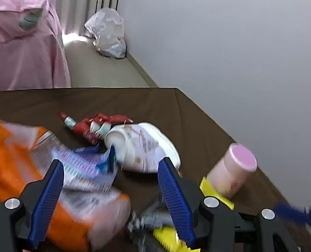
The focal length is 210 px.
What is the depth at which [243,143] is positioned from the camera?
869 mm

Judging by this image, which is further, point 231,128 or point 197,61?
point 197,61

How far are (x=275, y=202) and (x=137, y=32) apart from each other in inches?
64.16

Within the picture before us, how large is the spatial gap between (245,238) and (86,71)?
1536mm

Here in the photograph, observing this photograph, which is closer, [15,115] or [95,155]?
[95,155]

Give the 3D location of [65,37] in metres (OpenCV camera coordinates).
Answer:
(-0.897, -0.913, 1.828)

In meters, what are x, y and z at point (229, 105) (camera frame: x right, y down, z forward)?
(0.350, -0.090, 0.923)

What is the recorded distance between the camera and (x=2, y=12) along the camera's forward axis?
0.750 ft

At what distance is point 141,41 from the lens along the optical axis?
1562 mm

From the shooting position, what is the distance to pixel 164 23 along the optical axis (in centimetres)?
126.4

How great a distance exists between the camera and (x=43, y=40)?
341 mm

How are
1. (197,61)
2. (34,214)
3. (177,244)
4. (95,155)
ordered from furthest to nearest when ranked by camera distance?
(197,61) → (95,155) → (177,244) → (34,214)

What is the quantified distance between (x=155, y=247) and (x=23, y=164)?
0.481 ft

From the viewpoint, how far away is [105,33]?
1578 millimetres

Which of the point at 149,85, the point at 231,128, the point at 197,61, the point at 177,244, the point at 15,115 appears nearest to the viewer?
the point at 177,244

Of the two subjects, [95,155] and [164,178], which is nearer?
[164,178]

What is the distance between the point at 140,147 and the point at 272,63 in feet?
2.266

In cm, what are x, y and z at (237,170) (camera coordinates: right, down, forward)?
(11.2, 5.9, 25.5)

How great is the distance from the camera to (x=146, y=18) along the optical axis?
1443 millimetres

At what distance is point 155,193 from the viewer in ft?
0.821

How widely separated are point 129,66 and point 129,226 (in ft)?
5.293

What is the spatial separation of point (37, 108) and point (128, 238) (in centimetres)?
23.8

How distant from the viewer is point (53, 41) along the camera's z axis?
0.372 metres
